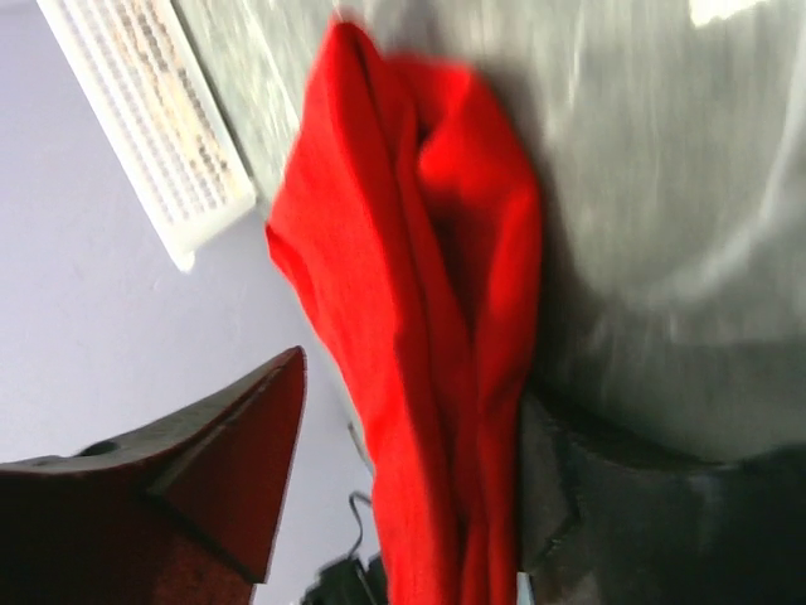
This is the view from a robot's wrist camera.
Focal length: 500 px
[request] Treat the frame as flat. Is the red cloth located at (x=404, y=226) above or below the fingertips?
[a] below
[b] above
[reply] b
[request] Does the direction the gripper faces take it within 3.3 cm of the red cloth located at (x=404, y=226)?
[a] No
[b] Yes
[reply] a
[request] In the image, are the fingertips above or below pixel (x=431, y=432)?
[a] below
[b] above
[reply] b
